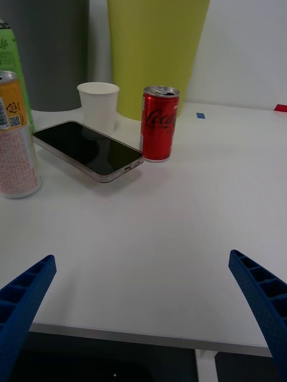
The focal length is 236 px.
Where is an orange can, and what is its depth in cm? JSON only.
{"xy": [15, 137], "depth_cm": 23.9}
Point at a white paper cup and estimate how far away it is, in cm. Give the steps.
Location: (99, 106)
Endpoints: (82, 106), (116, 110)
Apparent span = √((116 - 82)² + (110 - 106)²) = 34 px
Real span ≈ 5.9 cm
Distance = focal length × real span / apparent span = 236 × 5.9 / 34 = 41.0 cm
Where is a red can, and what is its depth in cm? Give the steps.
Location: (159, 124)
Endpoints: (155, 161), (162, 86)
Apparent span = √((162 - 155)² + (161 - 86)²) = 75 px
Real span ≈ 11.1 cm
Distance = focal length × real span / apparent span = 236 × 11.1 / 75 = 34.9 cm
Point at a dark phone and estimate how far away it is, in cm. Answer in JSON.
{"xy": [89, 149], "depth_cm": 31.5}
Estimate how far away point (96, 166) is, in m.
0.283
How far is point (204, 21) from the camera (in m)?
0.442
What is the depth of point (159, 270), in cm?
22.0
